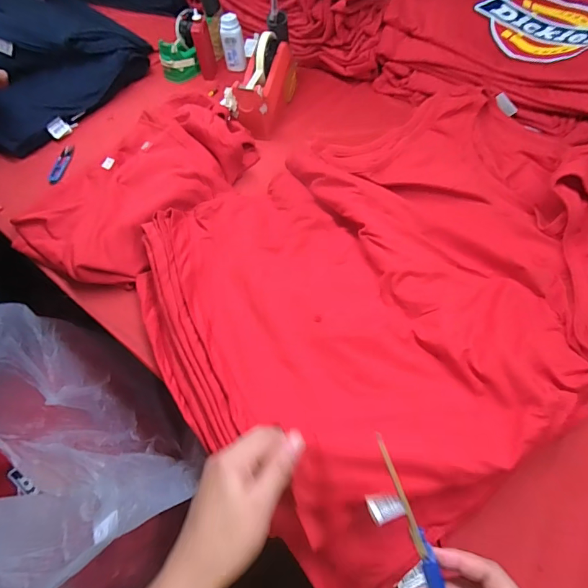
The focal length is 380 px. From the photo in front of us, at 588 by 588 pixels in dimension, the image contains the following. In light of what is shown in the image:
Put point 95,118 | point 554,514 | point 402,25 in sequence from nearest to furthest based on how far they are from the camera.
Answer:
point 554,514
point 402,25
point 95,118

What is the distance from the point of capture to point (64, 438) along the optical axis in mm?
609

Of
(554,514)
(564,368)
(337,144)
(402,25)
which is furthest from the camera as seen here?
(402,25)

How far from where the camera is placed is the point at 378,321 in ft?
1.602

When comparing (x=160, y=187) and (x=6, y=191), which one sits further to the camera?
(x=6, y=191)

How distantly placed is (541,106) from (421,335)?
1.557 feet

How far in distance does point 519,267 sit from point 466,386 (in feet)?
0.614

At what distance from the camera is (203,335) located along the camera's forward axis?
1.579ft

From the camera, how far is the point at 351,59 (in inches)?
30.05

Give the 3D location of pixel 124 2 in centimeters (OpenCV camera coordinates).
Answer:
(-45.7, -78.6, 103.4)

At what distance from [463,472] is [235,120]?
2.142ft

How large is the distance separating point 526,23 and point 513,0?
0.154 ft

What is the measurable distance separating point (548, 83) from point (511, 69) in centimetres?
6.5

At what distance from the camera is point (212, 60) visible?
2.674 feet

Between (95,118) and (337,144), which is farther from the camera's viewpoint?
(95,118)

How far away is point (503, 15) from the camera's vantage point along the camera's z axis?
66.6 cm

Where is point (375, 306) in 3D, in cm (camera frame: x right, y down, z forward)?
(10.6, 1.6, 50.1)

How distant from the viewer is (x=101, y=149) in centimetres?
69.6

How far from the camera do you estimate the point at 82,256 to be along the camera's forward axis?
1.779ft

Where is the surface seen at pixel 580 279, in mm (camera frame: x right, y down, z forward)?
(365, -19, 489)

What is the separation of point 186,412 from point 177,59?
0.740 m

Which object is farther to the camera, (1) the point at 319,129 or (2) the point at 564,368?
(1) the point at 319,129

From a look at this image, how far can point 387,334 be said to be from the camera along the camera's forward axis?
479 mm
